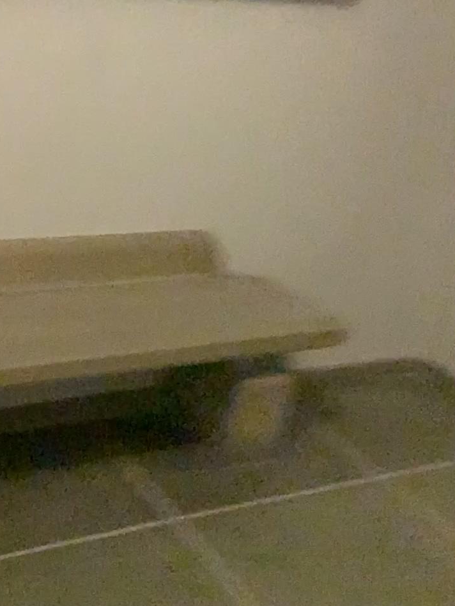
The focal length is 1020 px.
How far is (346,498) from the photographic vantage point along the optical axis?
2943 mm

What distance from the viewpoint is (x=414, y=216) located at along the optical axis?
3699 millimetres

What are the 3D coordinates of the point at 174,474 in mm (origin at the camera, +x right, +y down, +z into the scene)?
(-152, 490, 2956)

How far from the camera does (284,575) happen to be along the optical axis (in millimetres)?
2550

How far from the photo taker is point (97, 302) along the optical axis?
114 inches

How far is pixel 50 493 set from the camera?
2785 mm

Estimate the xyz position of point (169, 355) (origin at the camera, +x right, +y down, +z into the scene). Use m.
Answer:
(-0.15, 0.14, 2.70)

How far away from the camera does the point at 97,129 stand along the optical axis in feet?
9.76

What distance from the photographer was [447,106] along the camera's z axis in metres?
3.56

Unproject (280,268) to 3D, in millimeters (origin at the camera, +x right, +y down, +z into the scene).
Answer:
(180, -118, 3524)

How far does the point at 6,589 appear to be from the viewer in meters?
2.37

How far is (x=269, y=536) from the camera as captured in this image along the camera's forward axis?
2.71 metres
